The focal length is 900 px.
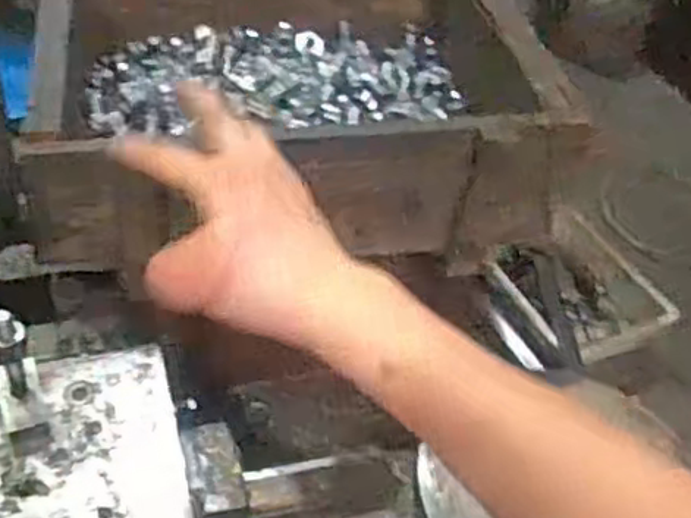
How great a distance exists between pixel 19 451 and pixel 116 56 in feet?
1.362

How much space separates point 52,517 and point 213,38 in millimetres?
455

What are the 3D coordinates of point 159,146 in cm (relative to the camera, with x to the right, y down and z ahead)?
(-9.3, -5.6, 43.6)

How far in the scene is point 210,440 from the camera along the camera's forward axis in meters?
0.634

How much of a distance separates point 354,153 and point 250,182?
262 mm

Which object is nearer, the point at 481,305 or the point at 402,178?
the point at 402,178

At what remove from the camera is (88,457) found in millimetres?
543

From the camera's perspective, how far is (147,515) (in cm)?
51.8

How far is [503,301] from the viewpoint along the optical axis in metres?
0.926

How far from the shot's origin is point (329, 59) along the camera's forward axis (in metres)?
0.798

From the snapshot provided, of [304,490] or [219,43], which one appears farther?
[219,43]

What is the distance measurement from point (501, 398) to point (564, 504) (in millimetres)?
46

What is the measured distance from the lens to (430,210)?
684 millimetres

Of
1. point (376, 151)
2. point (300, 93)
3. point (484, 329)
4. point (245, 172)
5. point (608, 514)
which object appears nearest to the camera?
point (608, 514)

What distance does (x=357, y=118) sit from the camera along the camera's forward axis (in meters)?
0.757

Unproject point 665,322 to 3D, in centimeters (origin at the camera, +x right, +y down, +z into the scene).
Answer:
(29.6, 5.6, 89.0)

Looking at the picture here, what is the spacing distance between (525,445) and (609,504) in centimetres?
3.6

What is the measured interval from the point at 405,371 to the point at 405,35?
1.845ft

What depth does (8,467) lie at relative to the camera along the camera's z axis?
20.78 inches

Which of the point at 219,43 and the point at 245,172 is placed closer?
the point at 245,172

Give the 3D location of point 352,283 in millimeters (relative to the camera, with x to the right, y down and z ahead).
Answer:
(2, 11, 407)

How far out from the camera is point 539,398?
393 mm

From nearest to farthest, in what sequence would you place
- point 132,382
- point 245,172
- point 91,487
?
1. point 245,172
2. point 91,487
3. point 132,382
